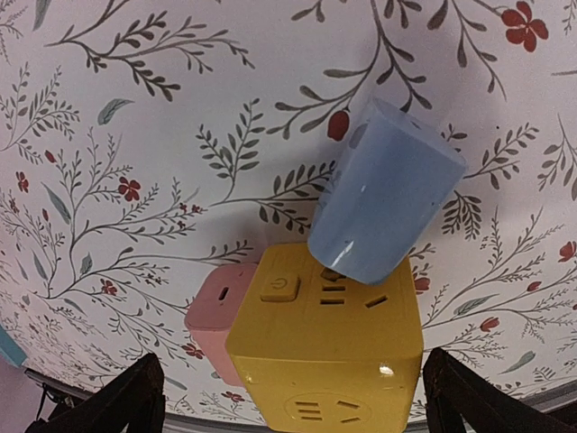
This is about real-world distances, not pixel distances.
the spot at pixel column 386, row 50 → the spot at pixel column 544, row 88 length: 6.3 centimeters.
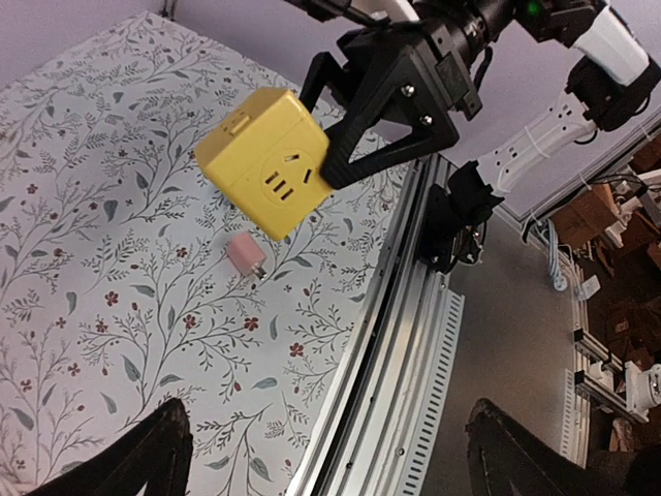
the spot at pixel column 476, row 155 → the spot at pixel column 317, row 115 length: 37.1 centimeters.
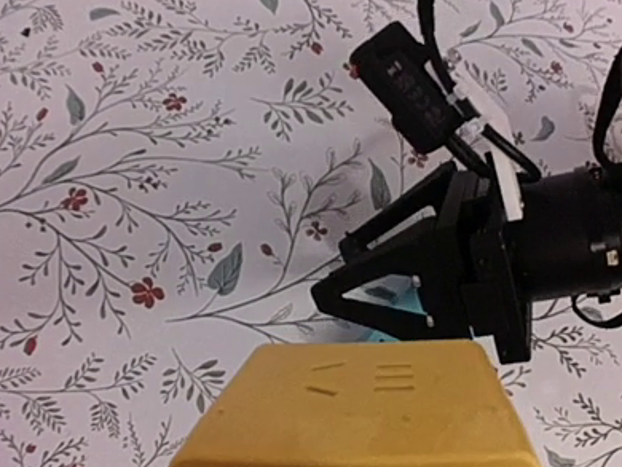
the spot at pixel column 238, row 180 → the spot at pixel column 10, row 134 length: 16.1 centimeters.
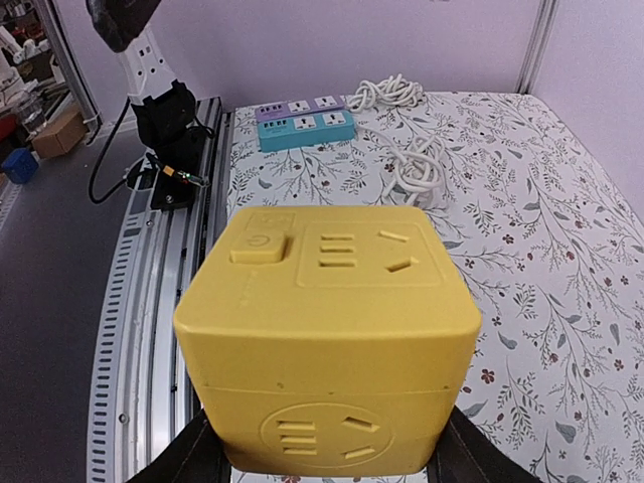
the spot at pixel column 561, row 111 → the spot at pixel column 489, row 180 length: 35.7 centimeters.
